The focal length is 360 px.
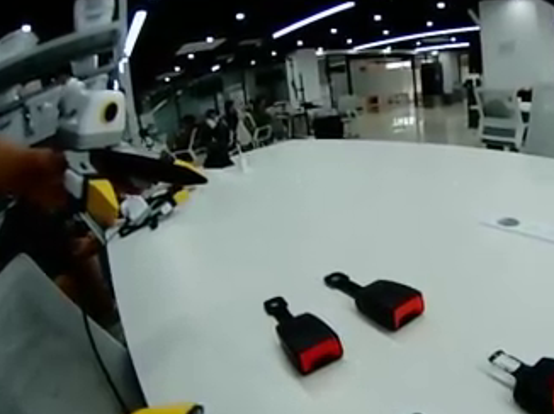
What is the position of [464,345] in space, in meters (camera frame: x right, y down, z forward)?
(0.180, 0.137, 0.297)

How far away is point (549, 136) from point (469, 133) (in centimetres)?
426.0

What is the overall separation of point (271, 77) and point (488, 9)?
415.3 cm

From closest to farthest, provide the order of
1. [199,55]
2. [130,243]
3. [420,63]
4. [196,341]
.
[196,341] < [130,243] < [420,63] < [199,55]

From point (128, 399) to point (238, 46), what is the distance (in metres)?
7.150

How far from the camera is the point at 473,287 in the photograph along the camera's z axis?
383mm

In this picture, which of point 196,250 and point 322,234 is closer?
point 322,234

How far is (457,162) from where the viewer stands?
3.226 ft

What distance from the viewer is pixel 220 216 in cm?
90.7

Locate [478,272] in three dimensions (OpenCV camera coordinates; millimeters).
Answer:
(262, 84, 411)

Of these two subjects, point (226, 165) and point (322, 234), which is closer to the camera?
point (322, 234)

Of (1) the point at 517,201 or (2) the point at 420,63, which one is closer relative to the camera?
(1) the point at 517,201

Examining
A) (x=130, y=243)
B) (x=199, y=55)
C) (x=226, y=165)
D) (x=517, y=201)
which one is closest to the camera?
(x=517, y=201)

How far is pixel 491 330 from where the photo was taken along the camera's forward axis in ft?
0.997

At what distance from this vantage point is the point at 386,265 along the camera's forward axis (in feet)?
1.605

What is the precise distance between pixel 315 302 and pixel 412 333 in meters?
0.140

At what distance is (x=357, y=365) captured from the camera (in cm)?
31.6

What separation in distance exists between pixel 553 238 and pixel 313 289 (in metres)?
0.387

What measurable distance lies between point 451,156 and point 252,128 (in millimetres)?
5353

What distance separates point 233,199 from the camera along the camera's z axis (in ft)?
3.416

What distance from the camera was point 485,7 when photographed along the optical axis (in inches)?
176.28

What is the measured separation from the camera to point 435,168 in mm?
948

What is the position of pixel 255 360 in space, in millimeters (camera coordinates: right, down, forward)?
(-30, 162, 362)
